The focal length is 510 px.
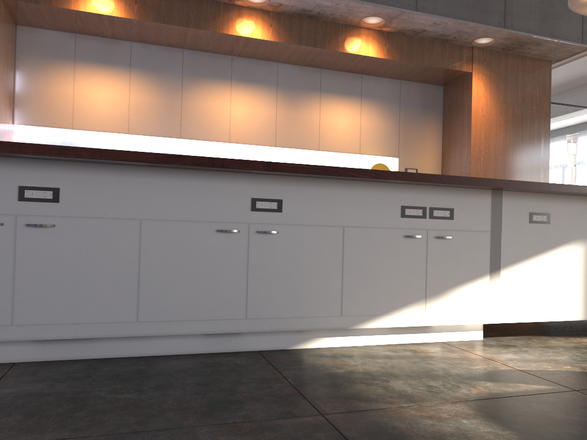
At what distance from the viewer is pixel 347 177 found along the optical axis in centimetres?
264

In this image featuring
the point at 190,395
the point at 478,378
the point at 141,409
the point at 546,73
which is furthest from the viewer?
the point at 546,73

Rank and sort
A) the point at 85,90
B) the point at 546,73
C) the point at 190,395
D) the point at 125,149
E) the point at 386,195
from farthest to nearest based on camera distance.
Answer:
the point at 546,73 > the point at 125,149 > the point at 85,90 > the point at 386,195 > the point at 190,395

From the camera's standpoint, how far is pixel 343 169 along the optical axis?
8.54 feet

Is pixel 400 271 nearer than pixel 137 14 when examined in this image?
Yes

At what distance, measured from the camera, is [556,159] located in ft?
49.2

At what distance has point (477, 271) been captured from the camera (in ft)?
9.88

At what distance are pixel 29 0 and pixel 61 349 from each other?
3.21 meters

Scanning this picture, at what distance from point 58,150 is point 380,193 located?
160 cm

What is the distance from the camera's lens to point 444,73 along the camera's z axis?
5.58m

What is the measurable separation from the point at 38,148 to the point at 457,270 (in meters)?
2.24

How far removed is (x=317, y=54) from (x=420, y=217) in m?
2.85

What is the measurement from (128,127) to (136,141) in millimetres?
264

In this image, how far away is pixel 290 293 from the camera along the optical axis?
8.64 feet

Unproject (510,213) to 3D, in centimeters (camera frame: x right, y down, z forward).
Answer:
(119, -11, 309)

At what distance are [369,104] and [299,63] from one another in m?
0.91

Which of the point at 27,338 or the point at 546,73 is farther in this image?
the point at 546,73

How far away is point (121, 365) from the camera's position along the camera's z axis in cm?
227

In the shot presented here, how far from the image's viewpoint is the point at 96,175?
2328mm

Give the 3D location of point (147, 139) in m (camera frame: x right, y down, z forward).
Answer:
(-1.71, -0.93, 5.15)

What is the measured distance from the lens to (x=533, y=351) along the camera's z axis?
2796 mm

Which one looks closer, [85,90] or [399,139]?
[85,90]

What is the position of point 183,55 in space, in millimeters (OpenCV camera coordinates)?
(-1313, -1747, 5043)
